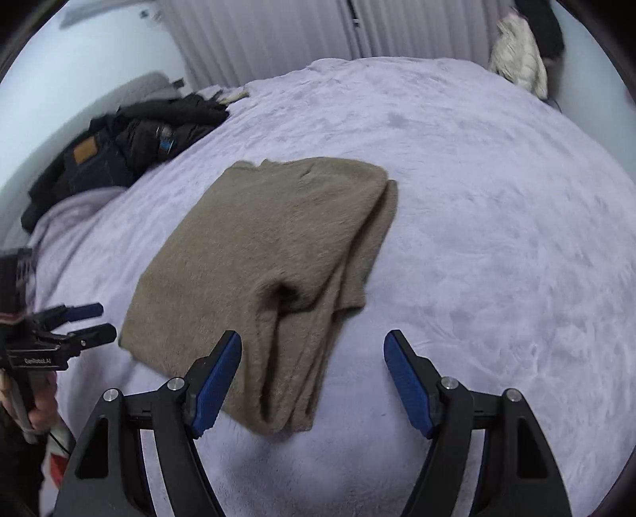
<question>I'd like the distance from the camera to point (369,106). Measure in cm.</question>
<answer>39.0 centimeters</answer>
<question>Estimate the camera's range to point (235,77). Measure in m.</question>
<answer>1.441 meters</answer>
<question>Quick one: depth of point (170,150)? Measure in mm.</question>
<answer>564 millimeters</answer>
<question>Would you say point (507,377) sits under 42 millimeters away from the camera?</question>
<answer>no</answer>
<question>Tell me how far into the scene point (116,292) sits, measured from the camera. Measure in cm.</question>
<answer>27.5 centimeters</answer>
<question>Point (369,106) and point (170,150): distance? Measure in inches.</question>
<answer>21.9 inches</answer>
